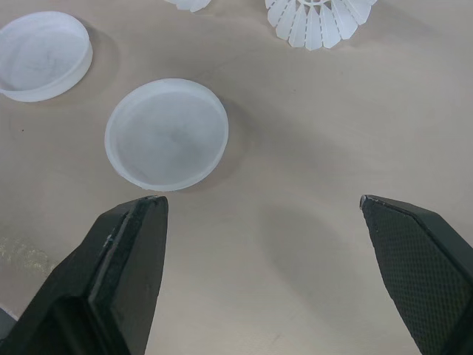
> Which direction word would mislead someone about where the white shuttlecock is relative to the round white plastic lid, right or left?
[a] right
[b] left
[b]
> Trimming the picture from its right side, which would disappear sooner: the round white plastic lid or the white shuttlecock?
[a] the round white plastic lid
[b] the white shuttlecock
[b]
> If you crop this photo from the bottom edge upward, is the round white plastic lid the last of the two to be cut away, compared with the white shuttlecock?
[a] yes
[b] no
[b]
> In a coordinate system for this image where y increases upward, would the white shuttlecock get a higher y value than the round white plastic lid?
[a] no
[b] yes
[b]
